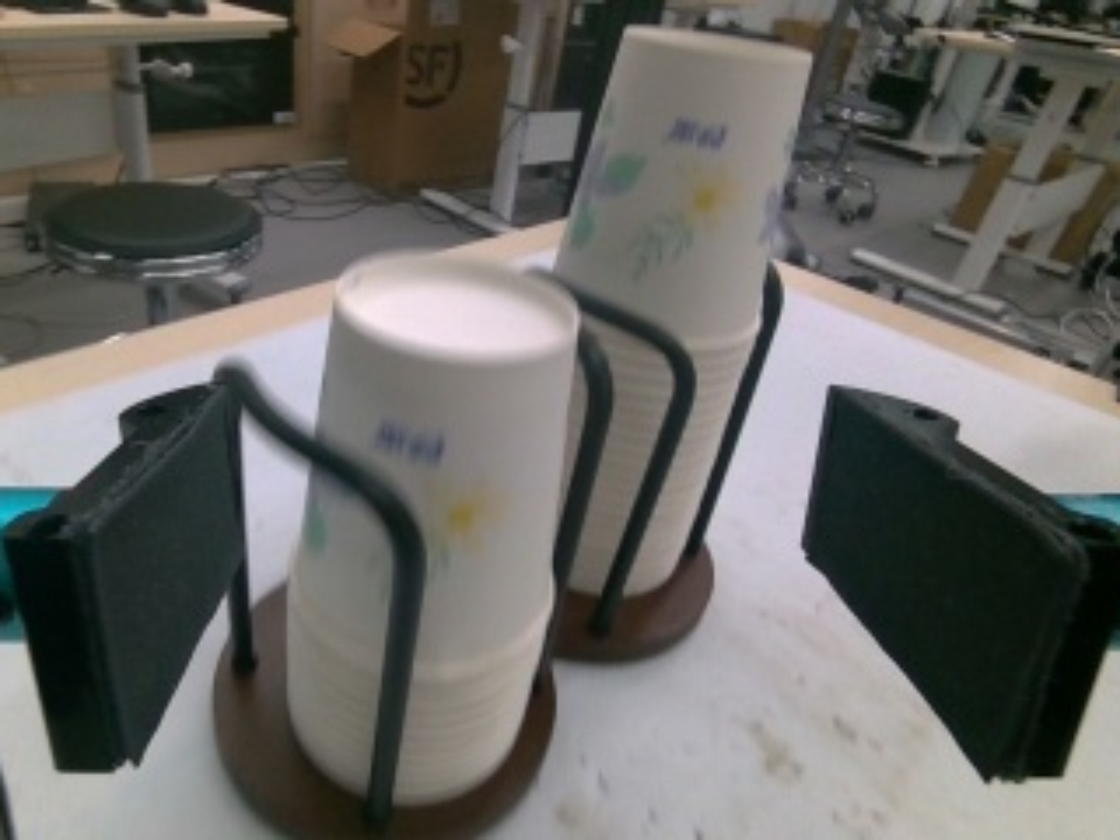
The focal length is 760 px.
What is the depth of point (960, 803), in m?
0.240
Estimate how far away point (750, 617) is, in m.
0.297
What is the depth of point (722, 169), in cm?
20.5
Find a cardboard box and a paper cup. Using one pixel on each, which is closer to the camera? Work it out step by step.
Cardboard box: pixel (432, 64), depth ≈ 246.3 cm
Paper cup: pixel (670, 232), depth ≈ 21.4 cm
Comparison: 21.4 < 246.3
Closer: paper cup
